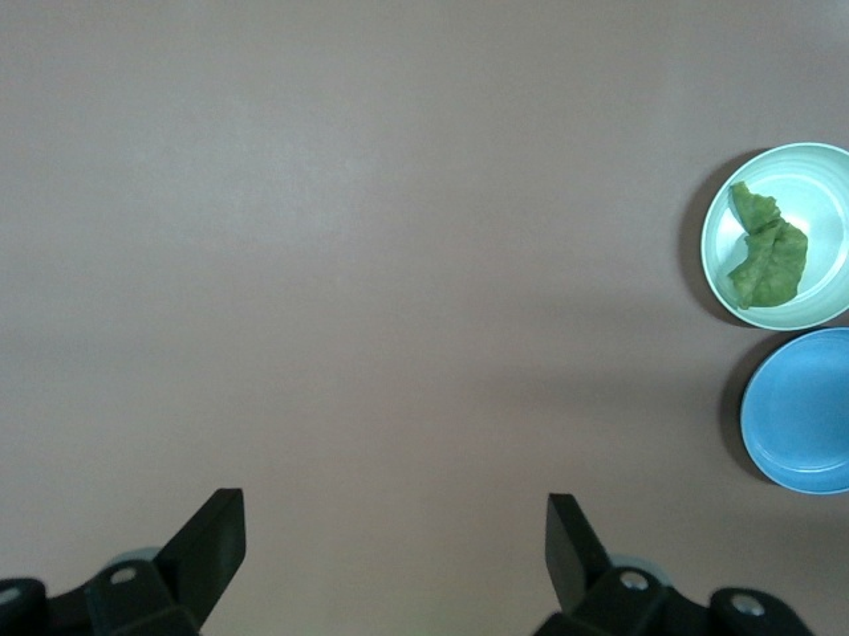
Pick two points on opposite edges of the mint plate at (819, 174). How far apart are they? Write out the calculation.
Physical size ≈ 19.2 cm
Edges: (774, 149), (774, 329)
Size in pixels = 329 - 149 = 180 px
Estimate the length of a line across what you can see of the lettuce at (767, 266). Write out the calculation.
Physical size ≈ 11.9 cm
Edges: (767, 307), (769, 197)
Size in pixels = sqrt((769 - 767)^2 + (307 - 197)^2) = 110 px
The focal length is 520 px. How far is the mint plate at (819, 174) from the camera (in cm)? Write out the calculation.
Distance from the camera = focal length * physical size / size in pixels = 520 * 19.2 / 180 = 55.5 cm
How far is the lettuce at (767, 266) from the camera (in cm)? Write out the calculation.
Distance from the camera = focal length * physical size / size in pixels = 520 * 11.9 / 110 = 56.3 cm
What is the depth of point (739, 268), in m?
0.56
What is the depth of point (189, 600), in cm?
11.8
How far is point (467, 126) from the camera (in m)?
0.56
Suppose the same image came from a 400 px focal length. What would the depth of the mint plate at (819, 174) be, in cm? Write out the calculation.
Distance from the camera = focal length * physical size / size in pixels = 400 * 19.2 / 180 = 42.7 cm
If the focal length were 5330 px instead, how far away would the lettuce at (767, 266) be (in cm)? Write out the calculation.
Distance from the camera = focal length * physical size / size in pixels = 5330 * 11.9 / 110 = 576.6 cm
